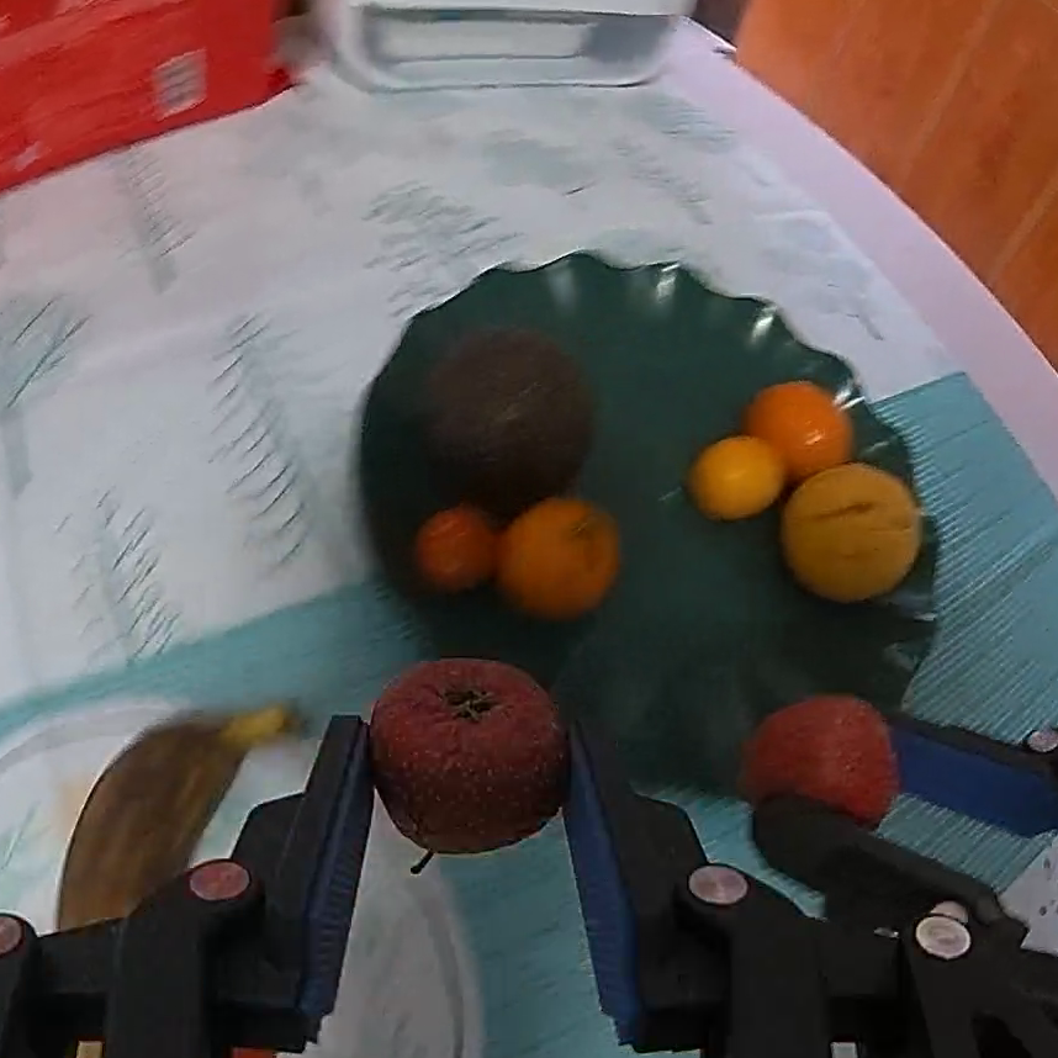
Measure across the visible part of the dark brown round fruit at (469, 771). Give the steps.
Real size ≈ 3.1 cm
Edges: (469, 660), (469, 852)
Size in pixels = 852 − 660 = 192 px
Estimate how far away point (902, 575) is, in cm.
25.3
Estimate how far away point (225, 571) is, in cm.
26.6
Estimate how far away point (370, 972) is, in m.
0.206
